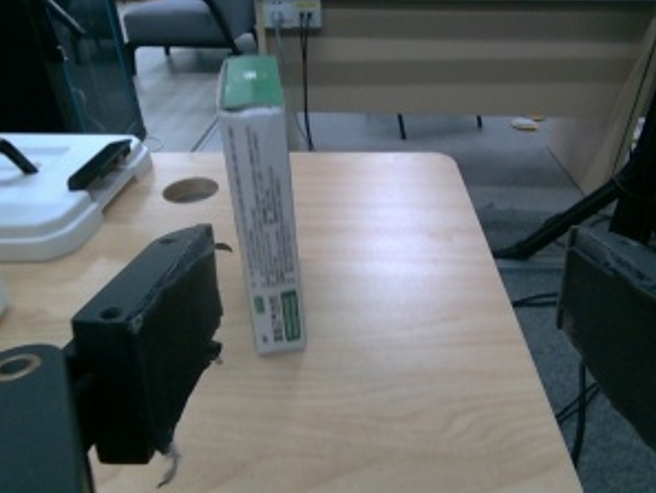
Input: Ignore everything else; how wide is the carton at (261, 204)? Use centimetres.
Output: Approximately 2.8 centimetres.
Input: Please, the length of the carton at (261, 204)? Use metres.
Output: close to 0.158 metres
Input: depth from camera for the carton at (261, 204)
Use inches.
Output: 8.5 inches from the camera.
